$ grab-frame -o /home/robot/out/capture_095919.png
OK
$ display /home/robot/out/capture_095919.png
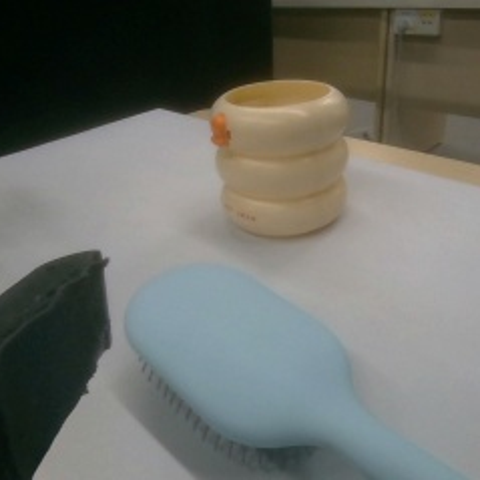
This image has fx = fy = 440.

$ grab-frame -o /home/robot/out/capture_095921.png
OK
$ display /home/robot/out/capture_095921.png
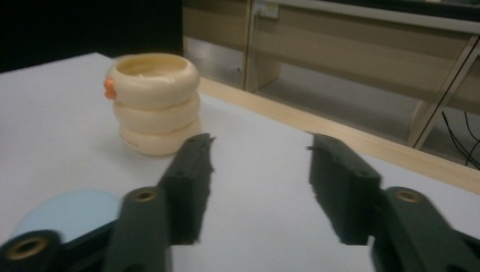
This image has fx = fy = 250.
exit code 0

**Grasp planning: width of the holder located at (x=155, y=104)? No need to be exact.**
0.10 metres

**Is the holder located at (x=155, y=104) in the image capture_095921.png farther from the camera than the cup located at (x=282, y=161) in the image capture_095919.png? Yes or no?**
no

